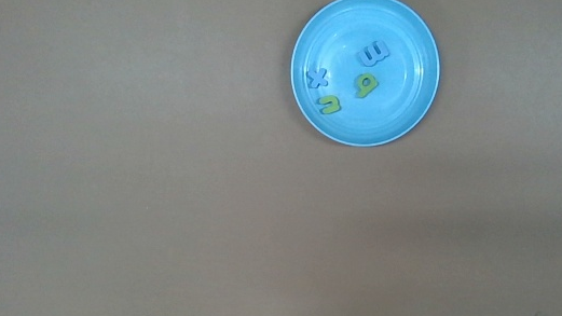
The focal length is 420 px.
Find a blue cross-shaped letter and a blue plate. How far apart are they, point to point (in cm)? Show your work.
Blue cross-shaped letter: pixel (318, 81), depth ≈ 57.9 cm
Blue plate: pixel (366, 58), depth ≈ 57.2 cm
Gap across the image ≈ 7.1 cm
Depth gap = 57.9 − 57.2 = 0.7 cm
Total distance = √(gap across the image² + depth gap²) = √(7.1² + 0.7²) = 7.1 cm
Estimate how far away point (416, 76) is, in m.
0.573
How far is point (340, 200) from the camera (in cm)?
61.8
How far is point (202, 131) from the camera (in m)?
0.603
